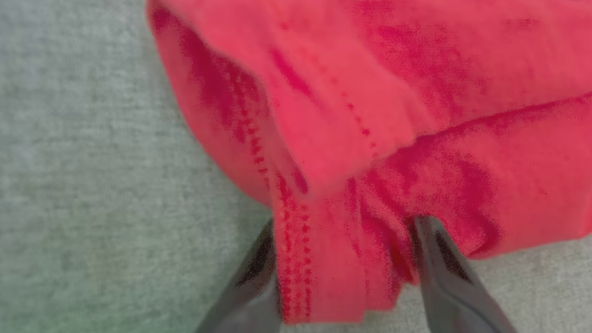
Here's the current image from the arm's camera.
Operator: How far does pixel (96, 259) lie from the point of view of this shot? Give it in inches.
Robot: Pixel (96, 259) appears at a camera distance of 3.0 inches.
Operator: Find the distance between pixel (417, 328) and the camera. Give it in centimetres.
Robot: Relative to the camera, pixel (417, 328) sits at a depth of 10.4 centimetres.
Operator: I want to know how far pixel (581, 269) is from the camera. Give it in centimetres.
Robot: Pixel (581, 269) sits 14.3 centimetres from the camera.
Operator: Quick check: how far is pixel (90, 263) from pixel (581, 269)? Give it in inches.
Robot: Pixel (90, 263) and pixel (581, 269) sit about 6.5 inches from each other.
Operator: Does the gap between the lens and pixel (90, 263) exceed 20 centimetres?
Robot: nope
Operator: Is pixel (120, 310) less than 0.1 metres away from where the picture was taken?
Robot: yep
